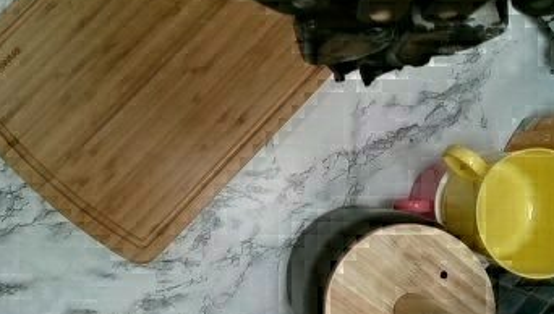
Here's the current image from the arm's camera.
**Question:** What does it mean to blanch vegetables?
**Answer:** It means boiling them briefly and then cooling them quickly in ice water.

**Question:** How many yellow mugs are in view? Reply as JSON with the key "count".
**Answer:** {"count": 1}

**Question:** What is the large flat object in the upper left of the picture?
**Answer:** A cutting board

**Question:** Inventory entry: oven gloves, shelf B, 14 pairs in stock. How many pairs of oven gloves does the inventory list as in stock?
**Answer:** The inventory lists 14 pairs of oven gloves.

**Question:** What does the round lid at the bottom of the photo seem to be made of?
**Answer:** Wood

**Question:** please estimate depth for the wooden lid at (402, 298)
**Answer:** The camera is separated from the wooden lid at (402, 298) by 39.4 cm.

